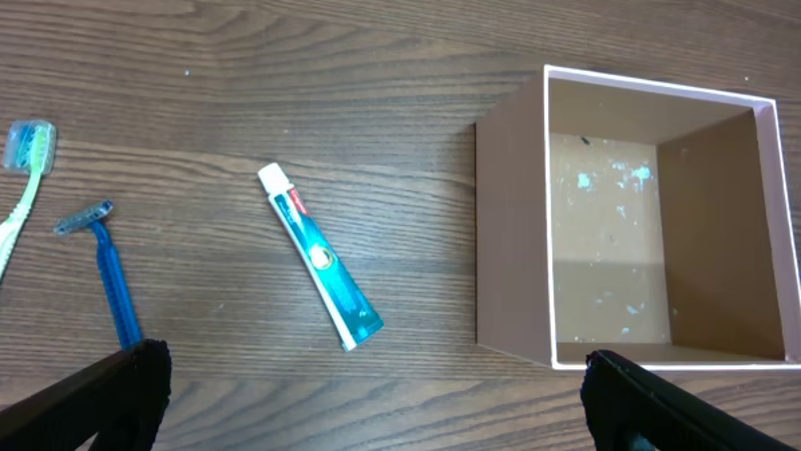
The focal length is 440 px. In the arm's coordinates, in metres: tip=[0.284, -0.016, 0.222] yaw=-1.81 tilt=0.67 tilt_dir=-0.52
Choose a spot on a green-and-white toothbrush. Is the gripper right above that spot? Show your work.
Green-and-white toothbrush: pixel (30, 149)
Going straight down, the gripper lands at: (306, 313)
Offset right in the image ~ -0.186 m
Offset up in the image ~ 0.107 m
Image right, in the arm's axes = (cos(yaw), sin(yaw)) = (cos(-1.81), sin(-1.81)) = (-0.237, -0.972)
Image up, in the arm's axes = (-sin(yaw), cos(yaw)) = (0.972, -0.237)
Move = offset right * image right + offset up * image up = -0.186 * (-0.237, -0.972) + 0.107 * (0.972, -0.237) = (0.148, 0.155) m
Target = tip + move = (0.284, -0.016) + (0.148, 0.155) = (0.432, 0.139) m
Distance to move = sqrt(0.148**2 + 0.155**2) = 0.214 m
Lined up (within 0.02 m)? 0.214 >= 0.02, so no
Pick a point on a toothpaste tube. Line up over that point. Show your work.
Toothpaste tube: pixel (356, 319)
Going straight down, the gripper lands at: (306, 313)
Offset right in the image ~ 0.036 m
Offset up in the image ~ -0.004 m
Image right, in the arm's axes = (cos(yaw), sin(yaw)) = (cos(-1.81), sin(-1.81)) = (-0.237, -0.972)
Image up, in the arm's axes = (-sin(yaw), cos(yaw)) = (0.972, -0.237)
Move = offset right * image right + offset up * image up = 0.036 * (-0.237, -0.972) + (-0.004) * (0.972, -0.237) = (-0.012, -0.034) m
Target = tip + move = (0.284, -0.016) + (-0.012, -0.034) = (0.272, -0.050) m
Distance to move = sqrt((-0.012)**2 + (-0.034)**2) = 0.036 m
Lined up to begin with (within 0.02 m)? 0.036 >= 0.02, so no
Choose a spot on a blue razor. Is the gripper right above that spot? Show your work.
Blue razor: pixel (88, 217)
Going straight down, the gripper lands at: (306, 313)
Offset right in the image ~ -0.144 m
Offset up in the image ~ 0.062 m
Image right, in the arm's axes = (cos(yaw), sin(yaw)) = (cos(-1.81), sin(-1.81)) = (-0.237, -0.972)
Image up, in the arm's axes = (-sin(yaw), cos(yaw)) = (0.972, -0.237)
Move = offset right * image right + offset up * image up = -0.144 * (-0.237, -0.972) + 0.062 * (0.972, -0.237) = (0.094, 0.125) m
Target = tip + move = (0.284, -0.016) + (0.094, 0.125) = (0.378, 0.109) m
Distance to move = sqrt(0.094**2 + 0.125**2) = 0.156 m
Lined up (within 0.02 m)? 0.156 >= 0.02, so no
